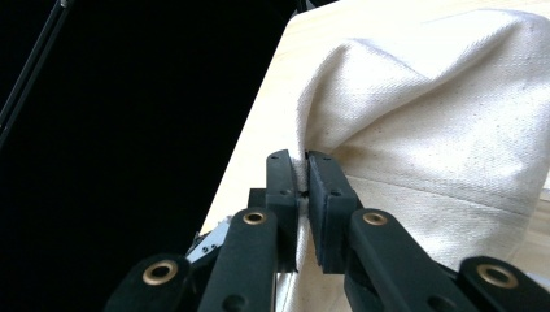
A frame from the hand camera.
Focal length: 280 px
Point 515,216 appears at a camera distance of 11.6cm.
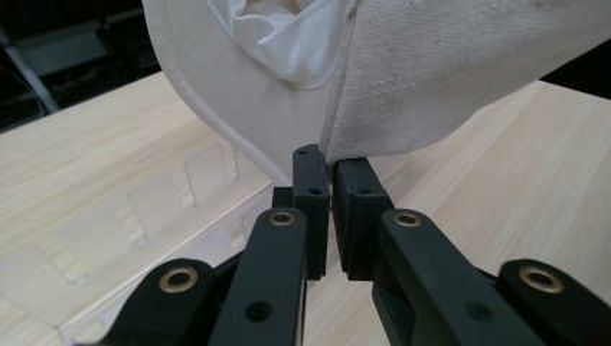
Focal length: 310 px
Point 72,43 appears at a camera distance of 131.8cm.
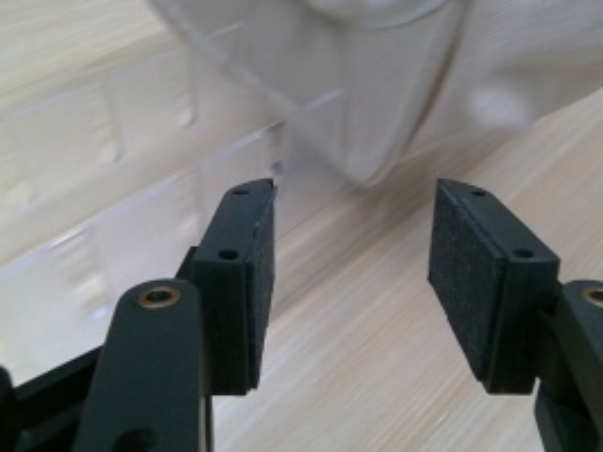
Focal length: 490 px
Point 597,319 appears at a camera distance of 6.7cm.
